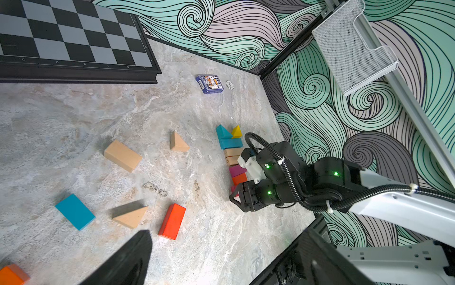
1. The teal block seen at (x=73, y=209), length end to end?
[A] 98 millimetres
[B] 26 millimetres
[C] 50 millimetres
[C] 50 millimetres
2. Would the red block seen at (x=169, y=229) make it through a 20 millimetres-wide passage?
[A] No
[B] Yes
[A] No
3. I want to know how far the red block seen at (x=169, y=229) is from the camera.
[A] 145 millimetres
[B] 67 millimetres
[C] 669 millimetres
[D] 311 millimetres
[D] 311 millimetres
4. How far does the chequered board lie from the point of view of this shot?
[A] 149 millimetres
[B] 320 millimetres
[B] 320 millimetres
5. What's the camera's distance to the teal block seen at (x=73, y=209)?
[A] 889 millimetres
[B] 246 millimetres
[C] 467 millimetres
[B] 246 millimetres
